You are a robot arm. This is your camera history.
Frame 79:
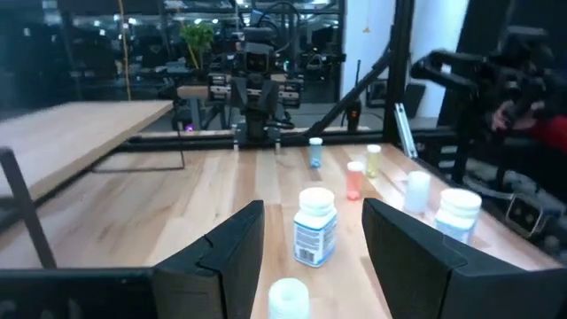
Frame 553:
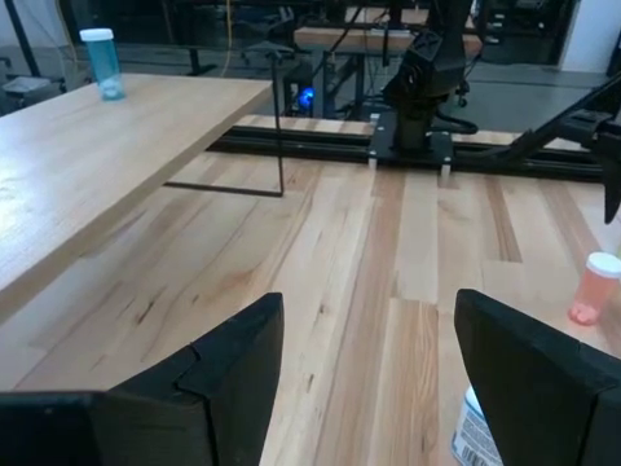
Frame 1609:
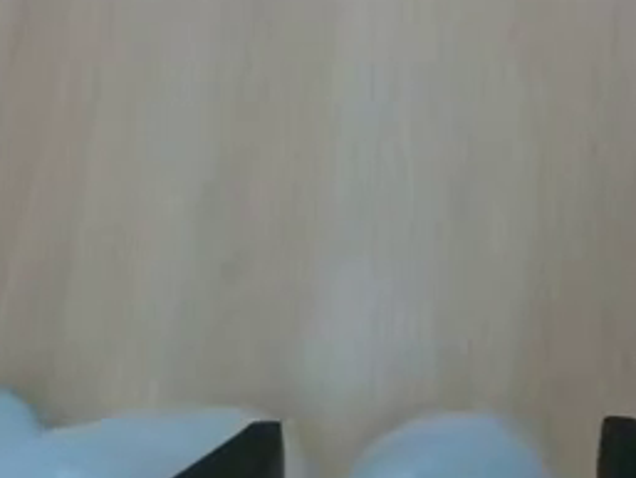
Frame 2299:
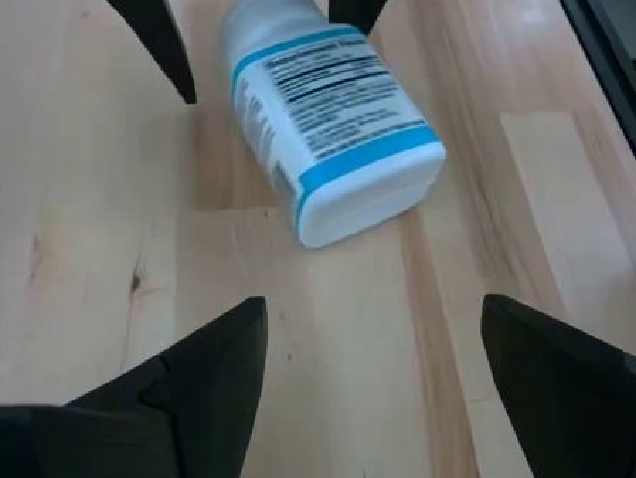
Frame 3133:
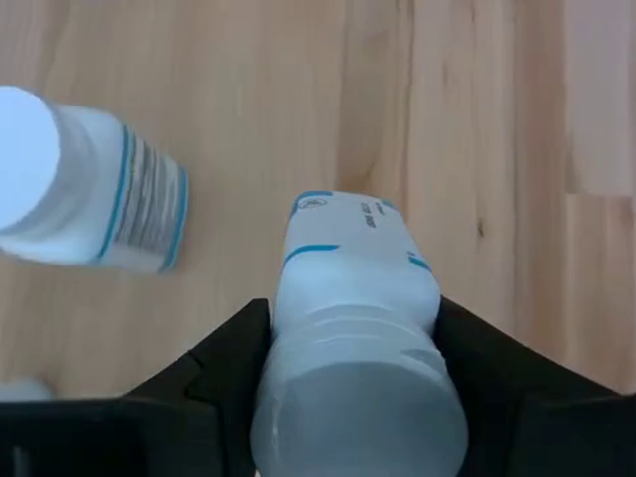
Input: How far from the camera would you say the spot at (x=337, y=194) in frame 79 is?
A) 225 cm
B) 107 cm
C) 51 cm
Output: C
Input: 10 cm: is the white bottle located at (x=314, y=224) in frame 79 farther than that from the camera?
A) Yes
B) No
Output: A
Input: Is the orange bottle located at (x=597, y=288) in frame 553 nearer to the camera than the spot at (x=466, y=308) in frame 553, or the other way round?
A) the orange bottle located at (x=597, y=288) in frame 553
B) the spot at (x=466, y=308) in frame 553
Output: B
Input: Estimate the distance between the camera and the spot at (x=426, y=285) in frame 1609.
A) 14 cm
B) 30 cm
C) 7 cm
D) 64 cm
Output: A
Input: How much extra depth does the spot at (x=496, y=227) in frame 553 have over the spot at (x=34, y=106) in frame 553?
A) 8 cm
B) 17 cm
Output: A
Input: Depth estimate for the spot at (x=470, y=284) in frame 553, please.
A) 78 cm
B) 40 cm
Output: B
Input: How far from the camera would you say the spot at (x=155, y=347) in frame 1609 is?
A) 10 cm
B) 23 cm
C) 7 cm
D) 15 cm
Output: D
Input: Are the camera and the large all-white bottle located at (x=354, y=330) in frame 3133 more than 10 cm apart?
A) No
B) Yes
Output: A
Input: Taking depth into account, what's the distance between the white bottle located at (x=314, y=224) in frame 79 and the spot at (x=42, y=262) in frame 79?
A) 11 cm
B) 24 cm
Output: B
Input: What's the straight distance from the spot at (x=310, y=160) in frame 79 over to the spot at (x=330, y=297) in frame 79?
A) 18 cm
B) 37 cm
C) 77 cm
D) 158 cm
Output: B
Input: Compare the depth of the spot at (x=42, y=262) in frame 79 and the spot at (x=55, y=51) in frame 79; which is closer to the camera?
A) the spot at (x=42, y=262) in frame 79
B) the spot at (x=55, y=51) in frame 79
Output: A
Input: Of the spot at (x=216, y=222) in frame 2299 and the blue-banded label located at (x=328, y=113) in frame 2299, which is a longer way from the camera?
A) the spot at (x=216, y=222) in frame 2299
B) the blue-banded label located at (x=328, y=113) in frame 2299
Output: A
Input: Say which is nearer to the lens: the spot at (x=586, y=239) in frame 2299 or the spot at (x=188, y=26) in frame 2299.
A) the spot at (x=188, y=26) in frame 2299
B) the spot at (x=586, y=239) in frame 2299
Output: B
